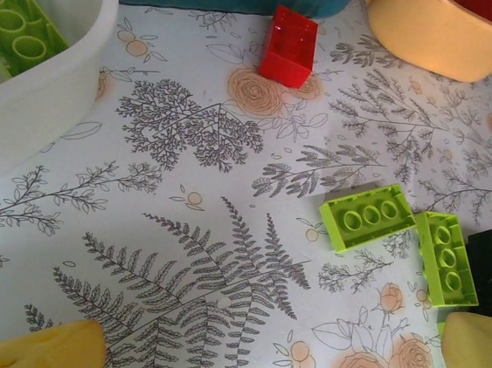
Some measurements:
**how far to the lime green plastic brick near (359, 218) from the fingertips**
5.2 in.

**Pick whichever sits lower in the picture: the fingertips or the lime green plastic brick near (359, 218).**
The fingertips.

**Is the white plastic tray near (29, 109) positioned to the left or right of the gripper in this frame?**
Left.

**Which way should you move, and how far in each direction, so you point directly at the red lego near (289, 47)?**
0.5 in to the right; 2.8 in up.

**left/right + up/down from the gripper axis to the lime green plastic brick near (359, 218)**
2.2 in to the right; 1.0 in down.

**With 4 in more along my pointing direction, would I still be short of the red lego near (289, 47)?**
Yes.

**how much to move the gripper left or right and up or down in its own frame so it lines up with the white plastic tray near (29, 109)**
3.4 in to the left; 2.0 in up.

